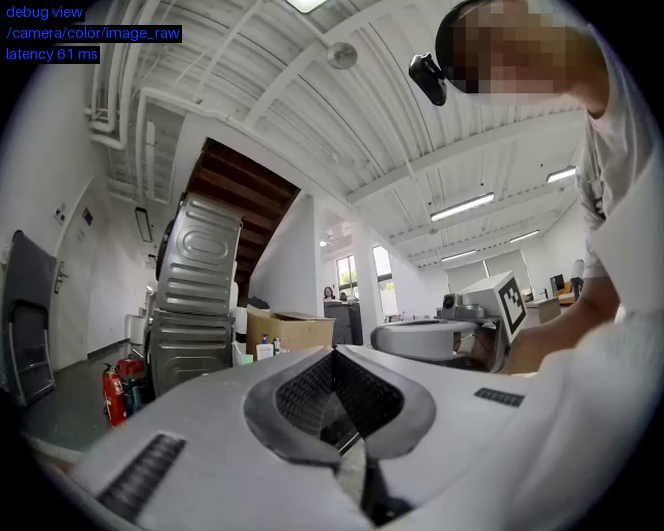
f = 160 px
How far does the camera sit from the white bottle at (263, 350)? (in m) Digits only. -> 0.75
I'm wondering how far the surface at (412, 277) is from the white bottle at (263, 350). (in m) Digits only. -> 6.49
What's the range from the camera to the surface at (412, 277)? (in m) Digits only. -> 6.09
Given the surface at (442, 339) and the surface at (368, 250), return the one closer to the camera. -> surface at (442, 339)
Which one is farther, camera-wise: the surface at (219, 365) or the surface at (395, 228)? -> surface at (395, 228)
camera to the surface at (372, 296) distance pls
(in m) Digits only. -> 2.10
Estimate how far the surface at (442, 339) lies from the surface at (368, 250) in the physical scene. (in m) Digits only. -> 2.35
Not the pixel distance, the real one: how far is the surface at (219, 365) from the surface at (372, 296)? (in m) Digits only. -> 1.86
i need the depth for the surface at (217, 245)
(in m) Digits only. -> 0.99
